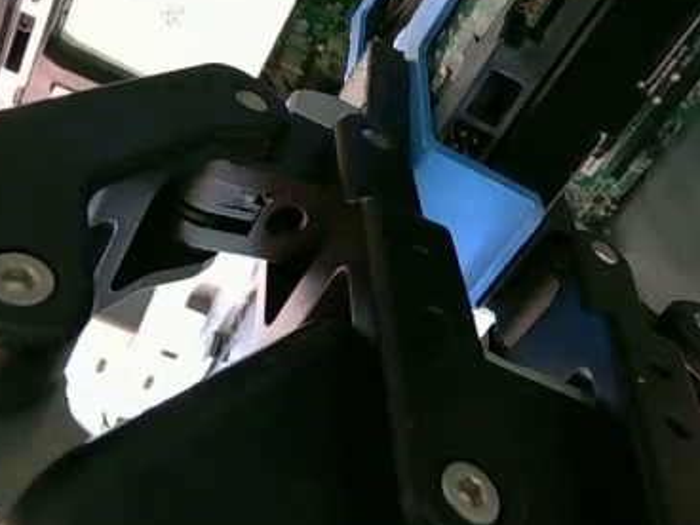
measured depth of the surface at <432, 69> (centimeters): 14.5
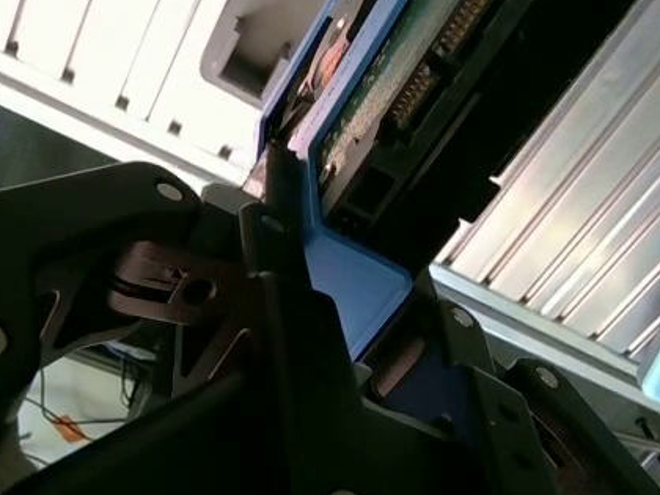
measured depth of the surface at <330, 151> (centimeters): 14.8
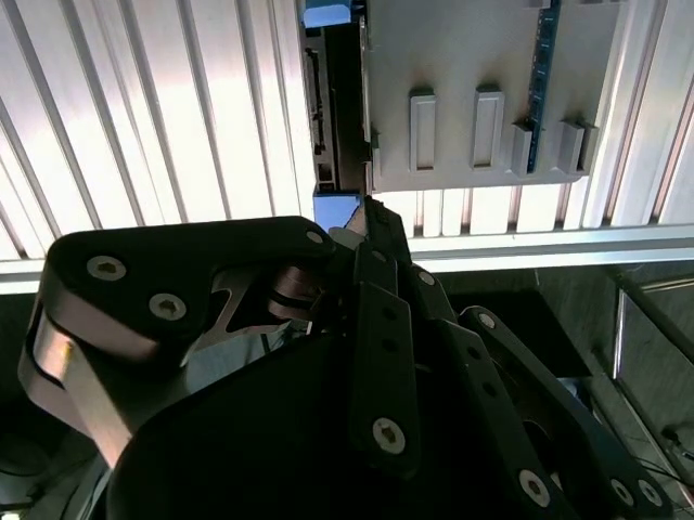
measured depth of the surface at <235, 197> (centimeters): 35.8
